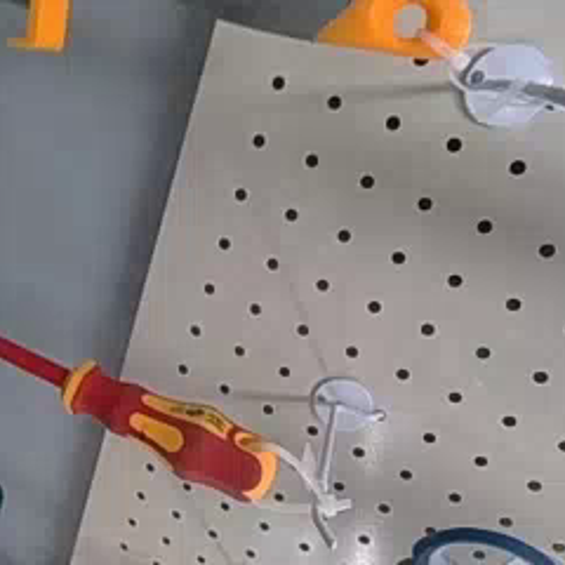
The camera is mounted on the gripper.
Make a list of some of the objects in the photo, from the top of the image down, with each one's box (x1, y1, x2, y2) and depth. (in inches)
- yellow plastic part: [61, 360, 97, 414], 9.0 in
- white pegboard hook: [311, 377, 386, 549], 11.5 in
- yellow plastic part: [129, 414, 184, 452], 8.6 in
- yellow plastic part: [235, 433, 278, 501], 8.4 in

